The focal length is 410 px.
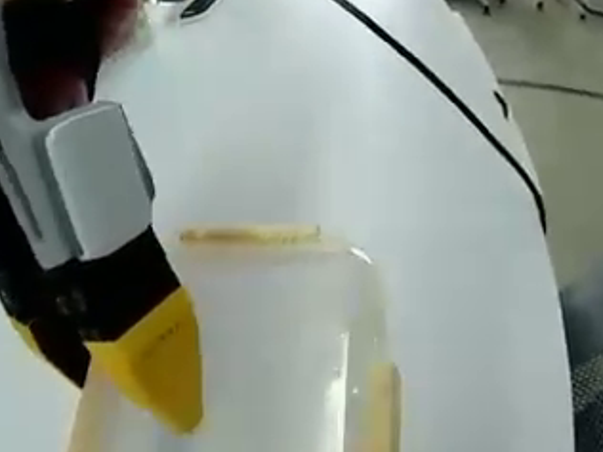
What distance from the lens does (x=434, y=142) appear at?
0.304 m

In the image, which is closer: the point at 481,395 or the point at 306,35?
the point at 481,395

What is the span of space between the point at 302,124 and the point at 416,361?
218mm

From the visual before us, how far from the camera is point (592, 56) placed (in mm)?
1783

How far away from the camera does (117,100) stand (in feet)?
1.459

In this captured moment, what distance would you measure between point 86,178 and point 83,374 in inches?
3.91

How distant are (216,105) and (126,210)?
1.082 feet

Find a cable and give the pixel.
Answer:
[363, 20]

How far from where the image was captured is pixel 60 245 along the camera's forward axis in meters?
0.071

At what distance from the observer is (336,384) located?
19.7 centimetres

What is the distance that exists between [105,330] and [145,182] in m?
0.034

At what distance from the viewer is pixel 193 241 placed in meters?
0.275

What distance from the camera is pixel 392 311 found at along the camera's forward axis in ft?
0.720

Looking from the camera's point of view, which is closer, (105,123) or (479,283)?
(105,123)

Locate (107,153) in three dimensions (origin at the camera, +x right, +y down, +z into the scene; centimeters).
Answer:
(-3.7, -1.5, 7.2)

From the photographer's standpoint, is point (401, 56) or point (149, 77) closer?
point (401, 56)

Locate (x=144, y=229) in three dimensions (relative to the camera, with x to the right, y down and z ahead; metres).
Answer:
(-0.033, 0.000, 0.081)

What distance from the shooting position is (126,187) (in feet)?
0.251
